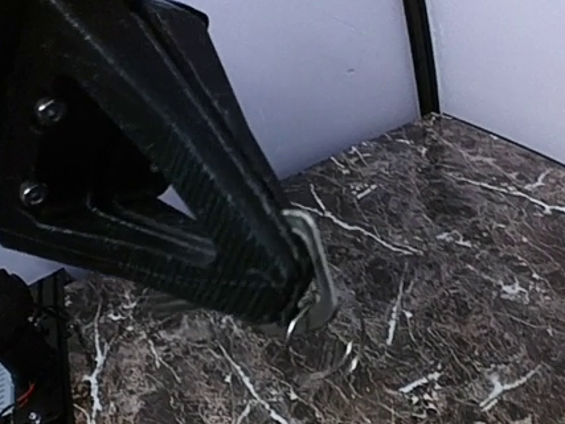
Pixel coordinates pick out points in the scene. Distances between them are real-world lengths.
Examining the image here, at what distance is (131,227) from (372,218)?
500 mm

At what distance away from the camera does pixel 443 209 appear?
0.552 meters

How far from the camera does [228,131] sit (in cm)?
9.0

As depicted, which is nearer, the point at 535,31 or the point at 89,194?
the point at 89,194

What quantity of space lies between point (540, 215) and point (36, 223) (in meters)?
0.545

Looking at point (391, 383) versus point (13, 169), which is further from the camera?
point (391, 383)

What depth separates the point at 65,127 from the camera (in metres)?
0.091

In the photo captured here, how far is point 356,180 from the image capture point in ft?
2.171

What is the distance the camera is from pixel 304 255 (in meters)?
0.081

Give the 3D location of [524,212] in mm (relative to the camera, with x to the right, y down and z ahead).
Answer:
(299, -4, 507)

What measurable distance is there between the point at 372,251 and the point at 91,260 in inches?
17.80

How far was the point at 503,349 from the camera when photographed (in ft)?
1.189

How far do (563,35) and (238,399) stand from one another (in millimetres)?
601

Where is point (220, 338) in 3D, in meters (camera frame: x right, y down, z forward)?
(-0.066, 0.134, 0.465)

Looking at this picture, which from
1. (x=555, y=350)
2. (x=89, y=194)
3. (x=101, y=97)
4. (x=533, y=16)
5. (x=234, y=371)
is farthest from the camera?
(x=533, y=16)

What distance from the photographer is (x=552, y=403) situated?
0.303 meters

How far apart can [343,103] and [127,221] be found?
28.21 inches

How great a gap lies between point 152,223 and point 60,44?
0.045m

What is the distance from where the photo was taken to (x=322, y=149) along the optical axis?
0.794m

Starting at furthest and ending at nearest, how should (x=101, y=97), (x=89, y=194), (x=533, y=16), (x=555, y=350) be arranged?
(x=533, y=16) → (x=555, y=350) → (x=89, y=194) → (x=101, y=97)

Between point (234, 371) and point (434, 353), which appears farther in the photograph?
point (234, 371)

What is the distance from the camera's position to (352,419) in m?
0.348

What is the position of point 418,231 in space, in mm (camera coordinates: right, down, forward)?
(164, 22, 529)
